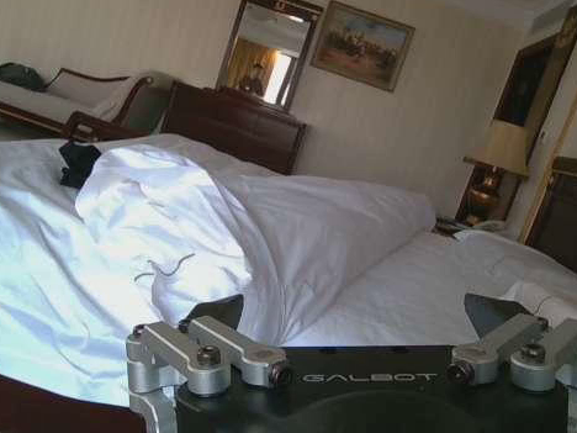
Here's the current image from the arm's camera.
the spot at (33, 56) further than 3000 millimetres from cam Yes
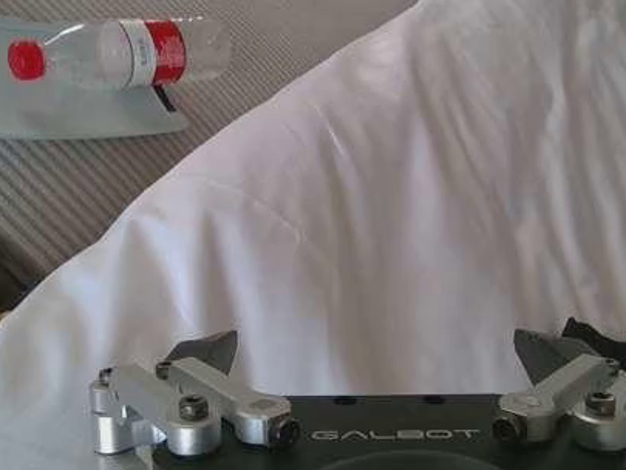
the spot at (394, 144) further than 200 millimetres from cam Yes
